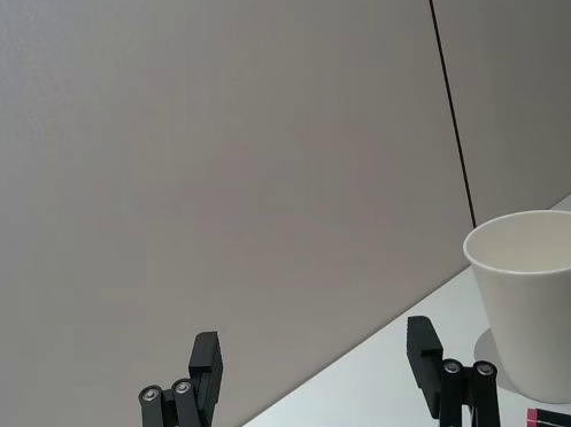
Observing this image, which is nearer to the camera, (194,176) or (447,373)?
(447,373)

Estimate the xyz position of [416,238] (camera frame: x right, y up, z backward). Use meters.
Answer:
(0.133, -0.025, -0.458)

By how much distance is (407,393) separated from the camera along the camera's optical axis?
368 mm

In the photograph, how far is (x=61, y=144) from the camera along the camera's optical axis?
0.947 feet

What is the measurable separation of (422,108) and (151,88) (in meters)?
0.257

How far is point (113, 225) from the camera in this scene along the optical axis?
0.313 meters

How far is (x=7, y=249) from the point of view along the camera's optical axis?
28.5 centimetres

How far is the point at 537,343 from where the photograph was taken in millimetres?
294

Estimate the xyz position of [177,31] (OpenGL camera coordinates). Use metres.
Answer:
(-0.075, 0.127, -0.310)

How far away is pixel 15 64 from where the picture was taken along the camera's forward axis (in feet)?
0.882

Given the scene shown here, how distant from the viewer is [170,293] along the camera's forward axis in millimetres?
342

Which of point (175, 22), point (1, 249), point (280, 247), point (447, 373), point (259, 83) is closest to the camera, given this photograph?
point (447, 373)

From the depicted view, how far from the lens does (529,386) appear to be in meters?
0.318

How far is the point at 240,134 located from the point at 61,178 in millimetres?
128

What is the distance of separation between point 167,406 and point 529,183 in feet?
1.683

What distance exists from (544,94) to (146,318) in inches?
19.53

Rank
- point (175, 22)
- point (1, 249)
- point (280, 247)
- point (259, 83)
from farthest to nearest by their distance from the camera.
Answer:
1. point (280, 247)
2. point (259, 83)
3. point (175, 22)
4. point (1, 249)

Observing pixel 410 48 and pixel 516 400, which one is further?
pixel 410 48

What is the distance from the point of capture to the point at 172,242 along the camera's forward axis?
0.336m

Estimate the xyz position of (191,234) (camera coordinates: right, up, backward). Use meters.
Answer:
(-0.070, -0.016, -0.342)

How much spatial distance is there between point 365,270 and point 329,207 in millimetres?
78

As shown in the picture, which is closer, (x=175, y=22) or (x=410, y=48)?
(x=175, y=22)
